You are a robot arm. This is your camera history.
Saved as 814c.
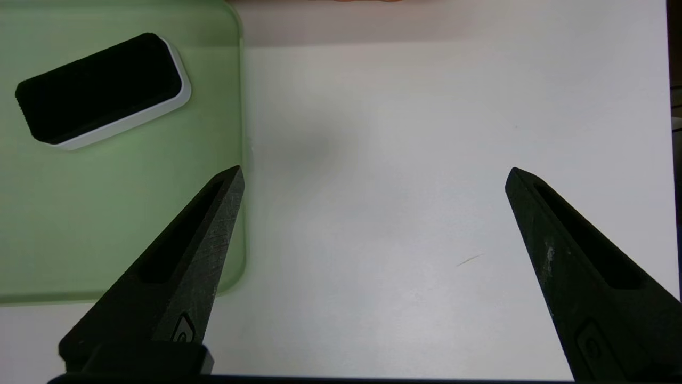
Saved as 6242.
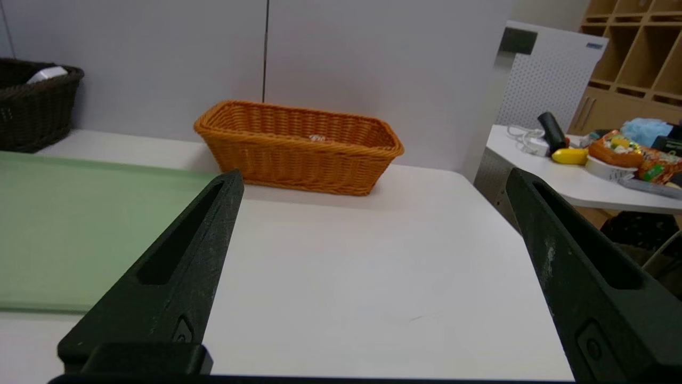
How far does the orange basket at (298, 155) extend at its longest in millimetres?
255
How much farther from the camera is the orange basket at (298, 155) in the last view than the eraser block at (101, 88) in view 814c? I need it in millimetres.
184
